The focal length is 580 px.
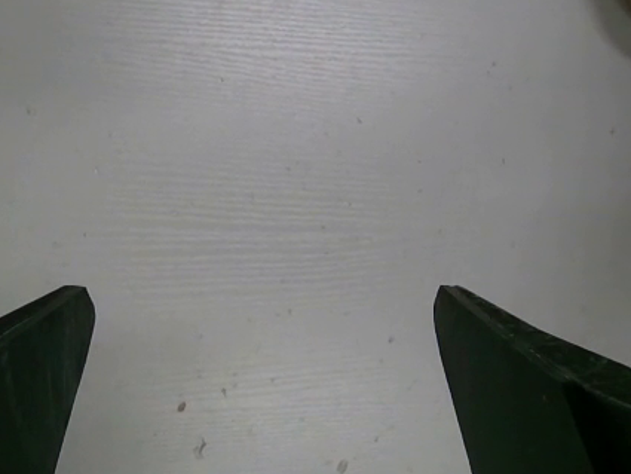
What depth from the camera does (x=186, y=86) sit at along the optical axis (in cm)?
29.6

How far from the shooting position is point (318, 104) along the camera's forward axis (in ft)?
1.055

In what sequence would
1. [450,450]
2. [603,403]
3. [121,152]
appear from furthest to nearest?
1. [450,450]
2. [121,152]
3. [603,403]

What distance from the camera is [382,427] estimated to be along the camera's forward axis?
36.1 cm

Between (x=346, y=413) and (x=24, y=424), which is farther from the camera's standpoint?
(x=346, y=413)

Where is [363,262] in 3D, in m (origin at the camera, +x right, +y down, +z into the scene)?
(0.027, 0.015, 0.342)

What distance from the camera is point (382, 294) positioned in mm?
349

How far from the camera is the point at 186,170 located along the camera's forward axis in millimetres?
301

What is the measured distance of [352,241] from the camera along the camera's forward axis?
0.338 meters

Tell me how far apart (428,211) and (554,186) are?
0.303 feet

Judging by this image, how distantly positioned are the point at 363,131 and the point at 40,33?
0.175 metres

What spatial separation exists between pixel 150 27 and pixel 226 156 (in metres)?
0.075

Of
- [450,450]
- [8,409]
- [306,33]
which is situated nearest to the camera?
[8,409]

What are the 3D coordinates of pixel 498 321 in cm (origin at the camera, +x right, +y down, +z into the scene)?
(3.6, 1.7, 11.6)

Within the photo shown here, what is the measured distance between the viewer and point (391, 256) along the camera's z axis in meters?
0.348

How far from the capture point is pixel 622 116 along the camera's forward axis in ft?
1.288

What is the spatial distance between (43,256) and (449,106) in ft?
0.791

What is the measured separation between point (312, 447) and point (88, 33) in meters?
0.260

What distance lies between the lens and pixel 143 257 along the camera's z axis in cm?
30.0

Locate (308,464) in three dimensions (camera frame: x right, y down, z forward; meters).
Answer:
(-0.005, 0.136, 0.347)

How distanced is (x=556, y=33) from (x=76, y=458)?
375 millimetres

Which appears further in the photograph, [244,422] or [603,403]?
[244,422]

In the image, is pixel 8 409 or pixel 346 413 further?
pixel 346 413
